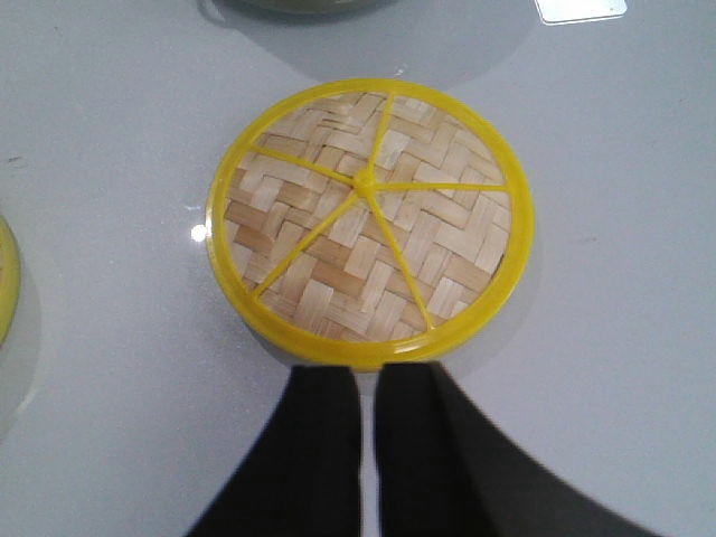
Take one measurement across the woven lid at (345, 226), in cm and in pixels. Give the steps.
Physical size ~ 22.0 cm
Opposite edges: (209, 252), (527, 192)
Size in the image = sqrt((527 - 209)**2 + (252 - 192)**2) = 324 px
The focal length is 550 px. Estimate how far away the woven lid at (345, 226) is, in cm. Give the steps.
Distance from the camera = focal length * physical size / size in the image = 550 * 22.0 / 324 = 37.3 cm
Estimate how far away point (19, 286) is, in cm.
38.3
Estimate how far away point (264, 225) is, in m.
0.37
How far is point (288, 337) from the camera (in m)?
0.34
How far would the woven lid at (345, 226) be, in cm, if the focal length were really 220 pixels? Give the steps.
Distance from the camera = focal length * physical size / size in the image = 220 * 22.0 / 324 = 14.9 cm
